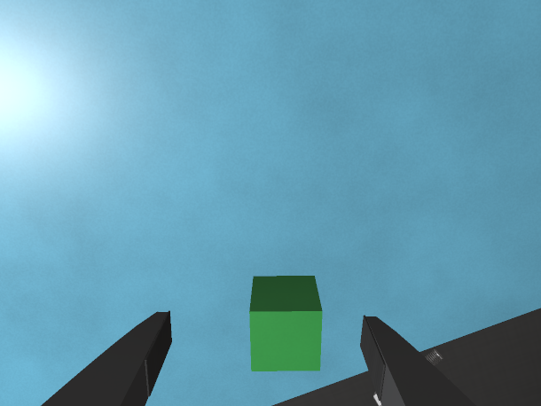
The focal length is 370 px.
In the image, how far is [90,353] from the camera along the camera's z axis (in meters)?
0.16

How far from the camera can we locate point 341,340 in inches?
6.25

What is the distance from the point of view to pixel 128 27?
0.403 ft

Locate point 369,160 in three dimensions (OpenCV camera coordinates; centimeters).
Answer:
(3.7, -1.6, 13.5)

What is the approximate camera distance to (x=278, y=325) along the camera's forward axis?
12.7cm

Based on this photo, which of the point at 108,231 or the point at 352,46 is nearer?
the point at 352,46

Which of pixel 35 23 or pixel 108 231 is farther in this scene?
pixel 108 231

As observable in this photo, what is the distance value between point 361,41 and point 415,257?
0.278 feet

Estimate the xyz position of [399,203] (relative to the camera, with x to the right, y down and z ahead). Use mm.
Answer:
(50, 0, 140)

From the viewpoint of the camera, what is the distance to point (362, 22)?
0.12m

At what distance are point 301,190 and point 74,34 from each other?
9.4 cm

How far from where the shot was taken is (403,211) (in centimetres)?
14.1

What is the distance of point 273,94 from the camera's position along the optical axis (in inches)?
5.06

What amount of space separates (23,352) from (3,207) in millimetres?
67

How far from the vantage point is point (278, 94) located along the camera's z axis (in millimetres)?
129

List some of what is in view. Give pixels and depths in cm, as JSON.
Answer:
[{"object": "block", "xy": [285, 324], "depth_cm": 12.7}]

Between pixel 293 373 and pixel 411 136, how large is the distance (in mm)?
113
